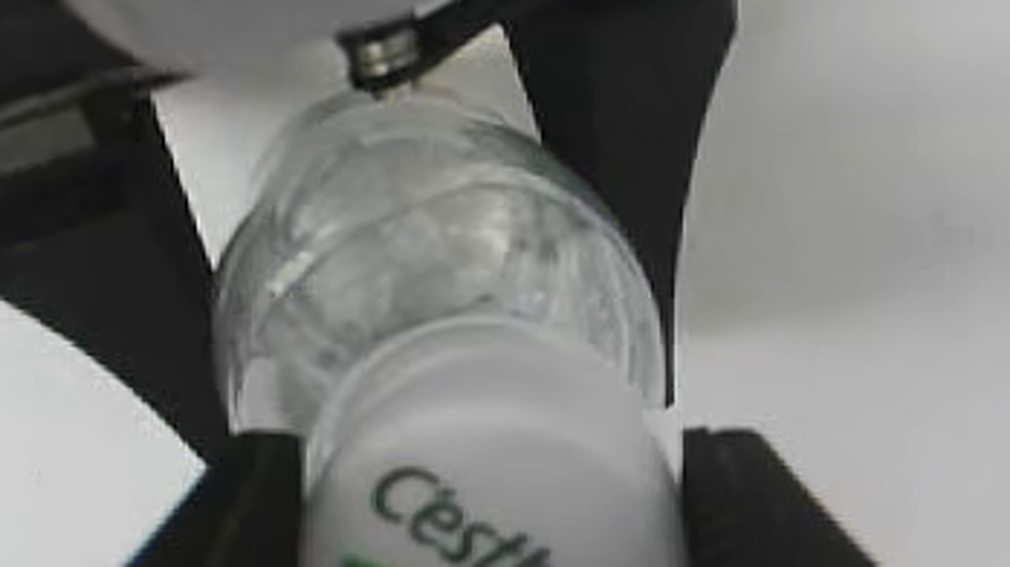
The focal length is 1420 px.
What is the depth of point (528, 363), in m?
0.114
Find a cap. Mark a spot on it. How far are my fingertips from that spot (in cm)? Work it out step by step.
Where the fingertips would meet: pixel (496, 543), depth ≈ 12.1 cm
Cap: pixel (493, 527), depth ≈ 10.6 cm
Ahead = object depth − fingertip depth = 10.6 − 12.1 = -1.5 cm
Right of the fingertips ≈ 0.0 cm
Down from the fingertips ≈ -0.4 cm
Distance = √(ahead² + right² + down²) = √((-1.5)² + 0.0² + (-0.4)²) = 1.6 cm
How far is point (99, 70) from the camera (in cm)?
16.3
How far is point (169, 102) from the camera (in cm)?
27.8
